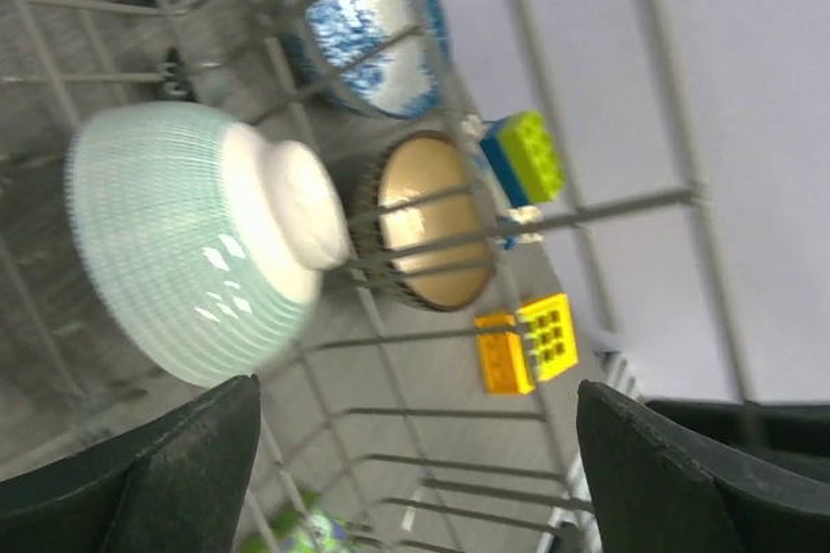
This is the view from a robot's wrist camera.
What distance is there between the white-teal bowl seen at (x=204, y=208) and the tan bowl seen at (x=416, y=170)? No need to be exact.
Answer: 8 in
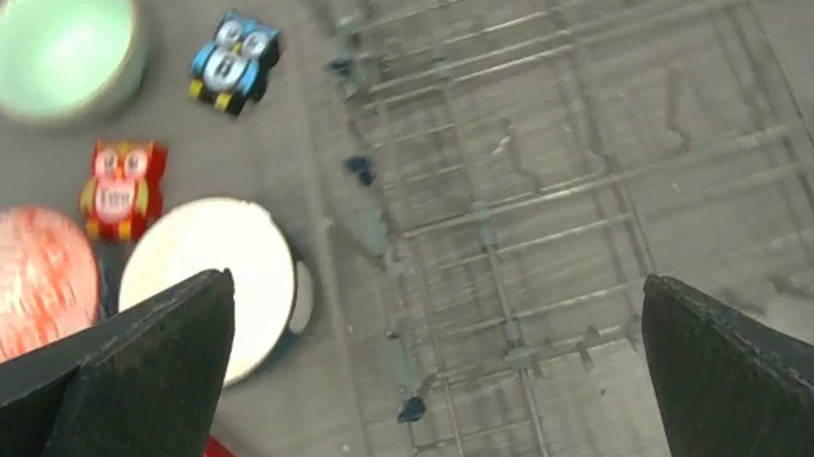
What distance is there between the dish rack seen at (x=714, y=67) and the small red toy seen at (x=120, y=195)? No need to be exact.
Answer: 16 in
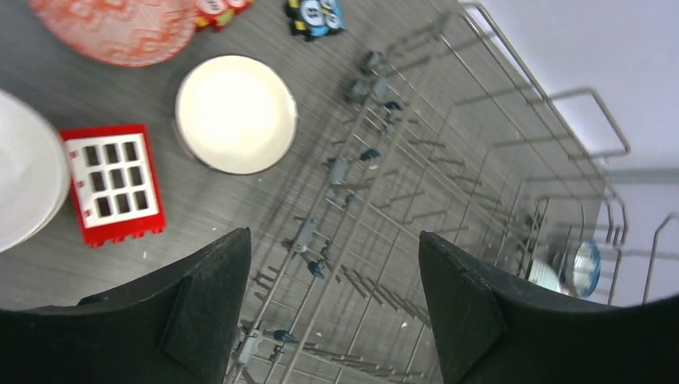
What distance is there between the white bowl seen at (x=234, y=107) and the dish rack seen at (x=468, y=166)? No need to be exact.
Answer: 16 in
